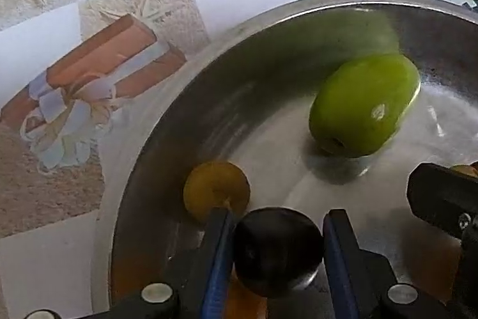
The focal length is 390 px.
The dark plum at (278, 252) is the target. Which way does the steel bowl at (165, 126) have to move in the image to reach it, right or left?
right
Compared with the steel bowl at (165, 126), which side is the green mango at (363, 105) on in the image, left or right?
right
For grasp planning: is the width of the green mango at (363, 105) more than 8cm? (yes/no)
no
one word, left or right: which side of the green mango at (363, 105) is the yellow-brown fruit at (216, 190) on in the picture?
left
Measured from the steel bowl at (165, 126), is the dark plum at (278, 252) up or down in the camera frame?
down
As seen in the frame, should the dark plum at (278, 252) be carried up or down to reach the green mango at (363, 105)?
up
